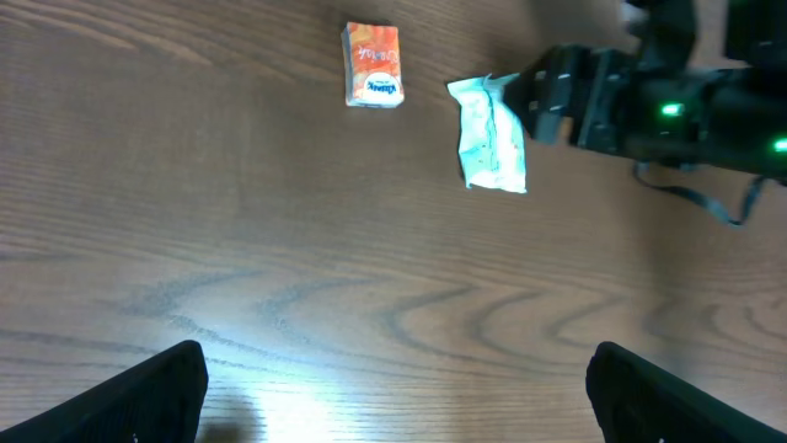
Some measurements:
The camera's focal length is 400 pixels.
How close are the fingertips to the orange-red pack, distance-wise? 0.318 m.
